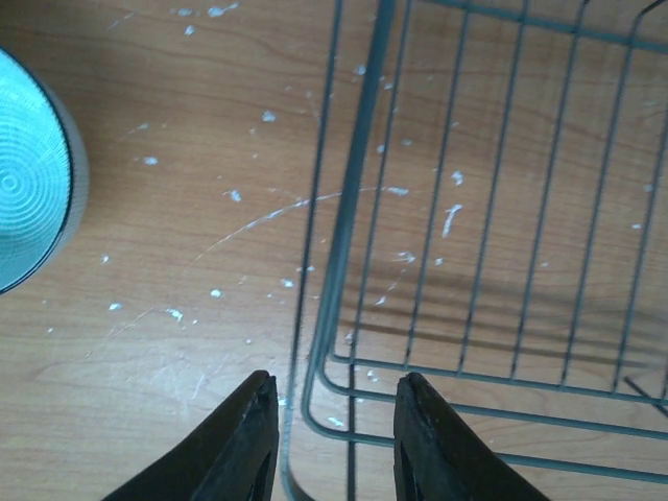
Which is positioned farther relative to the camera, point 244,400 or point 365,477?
point 365,477

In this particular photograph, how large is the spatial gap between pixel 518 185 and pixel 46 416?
0.303 metres

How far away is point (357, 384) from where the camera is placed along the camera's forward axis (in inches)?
9.54

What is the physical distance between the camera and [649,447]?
261 millimetres

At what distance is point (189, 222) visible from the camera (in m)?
0.224

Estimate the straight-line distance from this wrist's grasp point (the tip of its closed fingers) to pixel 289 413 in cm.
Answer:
16.2

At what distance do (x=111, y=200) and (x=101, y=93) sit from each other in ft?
0.185

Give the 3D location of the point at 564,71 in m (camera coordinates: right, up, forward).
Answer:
(0.129, 0.099, 0.226)

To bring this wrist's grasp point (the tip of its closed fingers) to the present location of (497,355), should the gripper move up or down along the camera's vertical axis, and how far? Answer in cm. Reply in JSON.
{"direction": "down", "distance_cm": 3.2}

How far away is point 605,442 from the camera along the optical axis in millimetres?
259

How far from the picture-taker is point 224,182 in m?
0.223

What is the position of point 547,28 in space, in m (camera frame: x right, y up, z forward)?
(0.118, 0.121, 0.222)

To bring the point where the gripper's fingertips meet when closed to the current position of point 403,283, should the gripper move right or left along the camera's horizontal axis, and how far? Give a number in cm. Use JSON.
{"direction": "right", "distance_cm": 3.9}

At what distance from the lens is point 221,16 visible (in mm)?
212

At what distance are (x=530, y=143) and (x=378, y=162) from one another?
0.088m

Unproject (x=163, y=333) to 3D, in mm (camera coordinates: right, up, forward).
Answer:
(-97, -48, 231)

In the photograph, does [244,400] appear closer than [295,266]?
Yes

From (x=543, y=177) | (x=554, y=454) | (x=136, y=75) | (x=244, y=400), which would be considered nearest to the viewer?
(x=244, y=400)

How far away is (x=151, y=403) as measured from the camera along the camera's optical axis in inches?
9.30

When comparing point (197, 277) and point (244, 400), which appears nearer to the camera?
point (244, 400)

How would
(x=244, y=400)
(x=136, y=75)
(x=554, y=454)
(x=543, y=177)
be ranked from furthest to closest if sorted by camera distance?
1. (x=554, y=454)
2. (x=543, y=177)
3. (x=136, y=75)
4. (x=244, y=400)

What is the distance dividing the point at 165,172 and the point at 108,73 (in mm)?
58

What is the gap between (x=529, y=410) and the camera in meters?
0.251

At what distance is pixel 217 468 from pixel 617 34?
0.934 feet

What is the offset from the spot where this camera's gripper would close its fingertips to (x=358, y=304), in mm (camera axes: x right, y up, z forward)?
(13, 1, 140)

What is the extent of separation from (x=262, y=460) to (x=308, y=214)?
15.9 centimetres

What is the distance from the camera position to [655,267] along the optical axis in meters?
0.244
